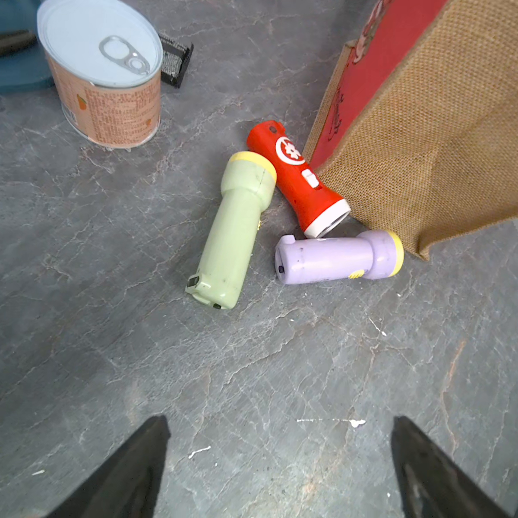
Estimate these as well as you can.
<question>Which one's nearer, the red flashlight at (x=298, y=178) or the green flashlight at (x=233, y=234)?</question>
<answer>green flashlight</answer>
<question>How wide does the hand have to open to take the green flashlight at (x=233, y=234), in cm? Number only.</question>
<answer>3.5</answer>
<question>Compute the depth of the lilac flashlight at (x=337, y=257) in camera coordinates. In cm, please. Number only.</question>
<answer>25.6</answer>
